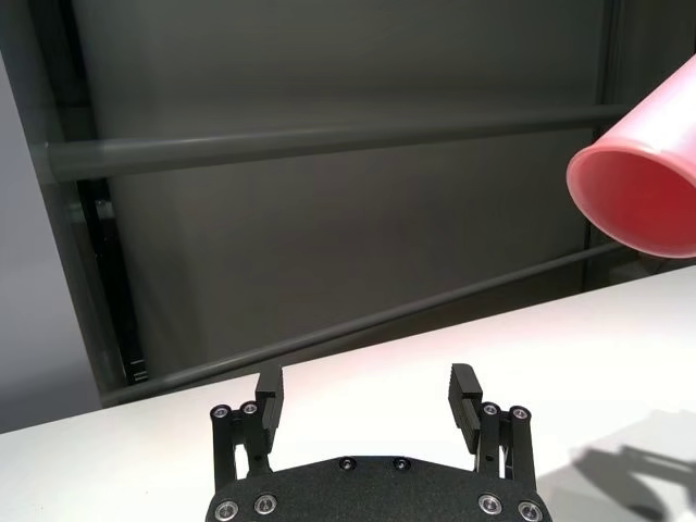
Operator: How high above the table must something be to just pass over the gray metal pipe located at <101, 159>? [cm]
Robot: It reaches 23.5 centimeters.
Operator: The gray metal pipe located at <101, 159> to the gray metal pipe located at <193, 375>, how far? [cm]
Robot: approx 35.4 centimeters
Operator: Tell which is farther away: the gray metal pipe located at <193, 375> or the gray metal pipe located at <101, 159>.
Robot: The gray metal pipe located at <193, 375>, I'd say.
